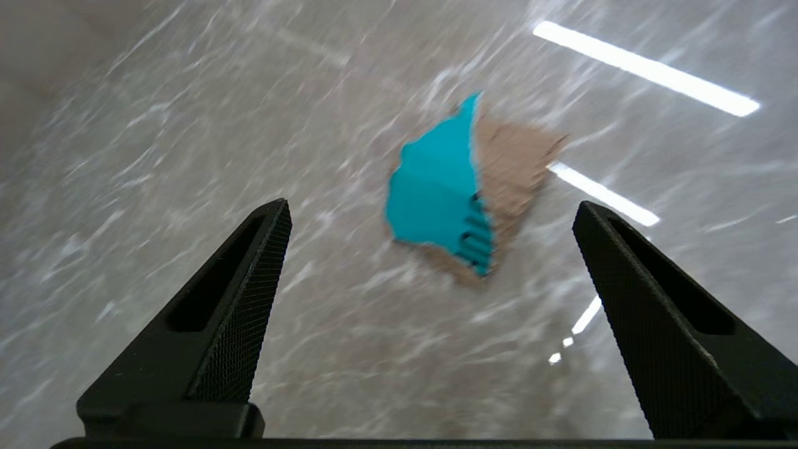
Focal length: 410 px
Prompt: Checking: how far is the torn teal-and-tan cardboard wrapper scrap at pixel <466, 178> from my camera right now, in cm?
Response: 24.0 cm

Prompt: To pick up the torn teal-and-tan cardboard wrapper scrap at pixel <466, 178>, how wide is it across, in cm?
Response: 8.6 cm

